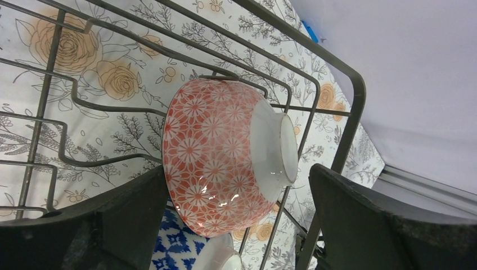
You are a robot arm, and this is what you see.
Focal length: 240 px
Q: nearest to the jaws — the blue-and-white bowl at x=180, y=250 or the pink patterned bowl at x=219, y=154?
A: Given the blue-and-white bowl at x=180, y=250 and the pink patterned bowl at x=219, y=154, the closer one to the gripper is the pink patterned bowl.
